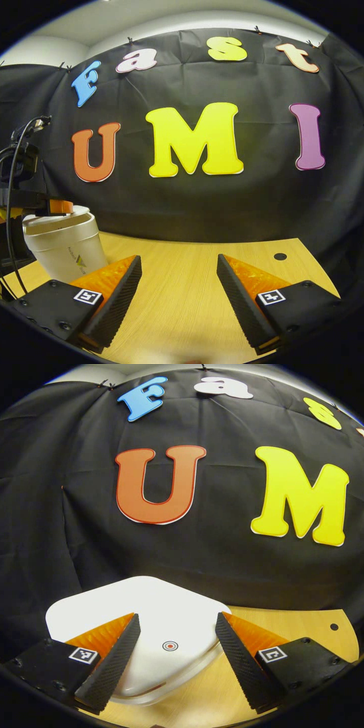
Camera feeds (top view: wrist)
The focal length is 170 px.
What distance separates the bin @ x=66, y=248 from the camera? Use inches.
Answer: approx. 10.9 in
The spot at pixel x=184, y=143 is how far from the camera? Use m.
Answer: approx. 0.577 m
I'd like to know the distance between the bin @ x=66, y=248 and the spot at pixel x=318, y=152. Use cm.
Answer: approx. 88.2 cm
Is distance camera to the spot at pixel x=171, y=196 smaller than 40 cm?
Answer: no
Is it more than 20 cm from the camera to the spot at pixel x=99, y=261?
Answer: yes
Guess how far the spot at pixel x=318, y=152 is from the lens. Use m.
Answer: approx. 0.459 m
